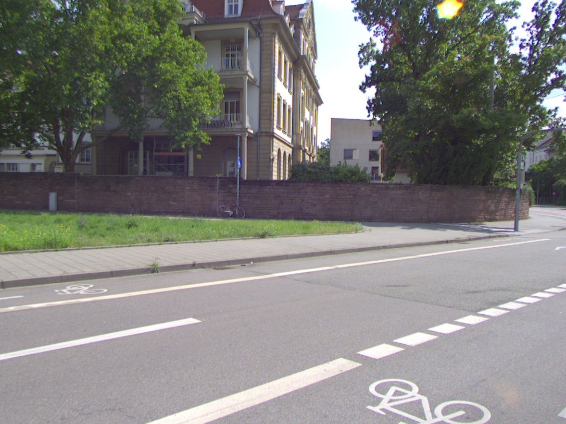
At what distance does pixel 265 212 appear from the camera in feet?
90.6

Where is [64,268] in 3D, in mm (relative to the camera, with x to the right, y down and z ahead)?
(-4262, 1068, 8949)

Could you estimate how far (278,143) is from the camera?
138 ft

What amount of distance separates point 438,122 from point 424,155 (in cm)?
282

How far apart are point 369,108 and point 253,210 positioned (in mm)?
15995

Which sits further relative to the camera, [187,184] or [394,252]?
[187,184]

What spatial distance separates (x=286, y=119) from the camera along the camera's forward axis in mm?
46878

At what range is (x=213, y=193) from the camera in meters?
27.4

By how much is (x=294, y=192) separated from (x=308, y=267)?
16810 millimetres

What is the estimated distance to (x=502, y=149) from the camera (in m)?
30.9

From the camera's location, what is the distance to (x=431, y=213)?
100.0 ft

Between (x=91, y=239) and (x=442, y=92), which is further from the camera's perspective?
(x=442, y=92)

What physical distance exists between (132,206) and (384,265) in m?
20.1

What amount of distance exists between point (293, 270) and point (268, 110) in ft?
100

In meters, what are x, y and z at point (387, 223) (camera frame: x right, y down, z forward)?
(5.58, 0.58, 26.46)

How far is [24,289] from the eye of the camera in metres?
7.58

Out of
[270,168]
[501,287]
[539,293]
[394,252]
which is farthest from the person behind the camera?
[270,168]

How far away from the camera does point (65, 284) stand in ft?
26.7

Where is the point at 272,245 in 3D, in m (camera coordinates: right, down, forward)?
(-0.34, 0.94, 14.14)

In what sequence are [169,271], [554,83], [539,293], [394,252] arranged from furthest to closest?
[554,83] > [394,252] > [169,271] > [539,293]

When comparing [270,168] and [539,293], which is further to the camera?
[270,168]

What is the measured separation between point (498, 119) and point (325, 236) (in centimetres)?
1800

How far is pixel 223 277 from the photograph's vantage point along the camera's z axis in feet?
30.5
